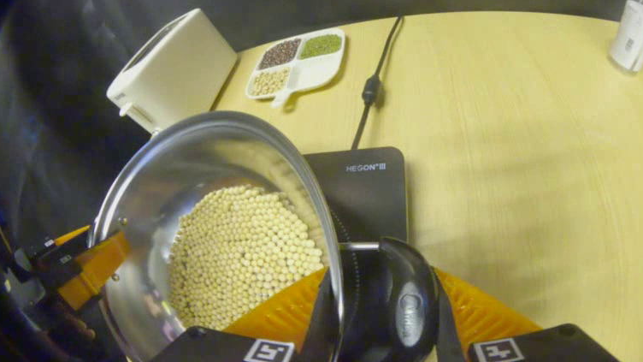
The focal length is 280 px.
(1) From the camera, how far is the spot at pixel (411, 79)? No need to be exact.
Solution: approx. 32 cm
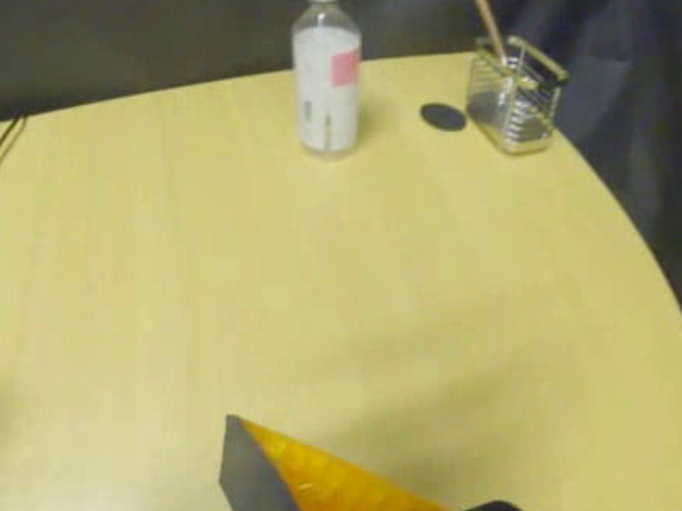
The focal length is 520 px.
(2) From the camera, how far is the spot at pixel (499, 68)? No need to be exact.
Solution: approx. 51 cm
